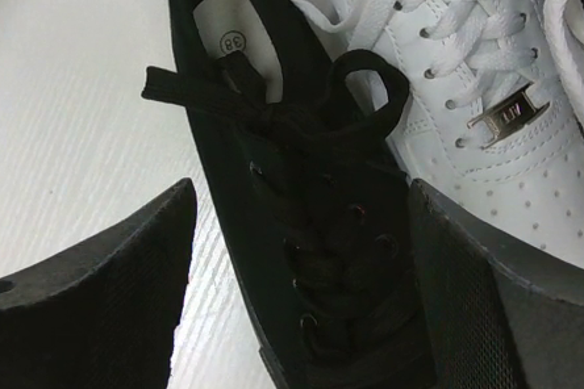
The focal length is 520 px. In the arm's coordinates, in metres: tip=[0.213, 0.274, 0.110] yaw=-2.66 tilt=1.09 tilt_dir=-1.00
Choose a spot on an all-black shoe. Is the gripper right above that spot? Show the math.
All-black shoe: pixel (307, 185)
Going straight down, the gripper lands at: (319, 202)
Error right in the image ≈ -0.005 m
Error up in the image ≈ 0.006 m
Image right, in the arm's axes = (cos(yaw), sin(yaw)) = (cos(-2.66), sin(-2.66)) = (-0.886, -0.463)
Image up, in the arm's axes = (-sin(yaw), cos(yaw)) = (0.463, -0.886)
Move = error right * image right + error up * image up = -0.005 * (-0.886, -0.463) + 0.006 * (0.463, -0.886) = (0.007, -0.003) m
Goal = tip + move = (0.213, 0.274) + (0.007, -0.003) = (0.220, 0.271) m
Distance to move = sqrt(0.007^2 + (-0.003)^2) = 0.008 m
Lined up (within 0.02 m)? 0.008 < 0.02, so yes
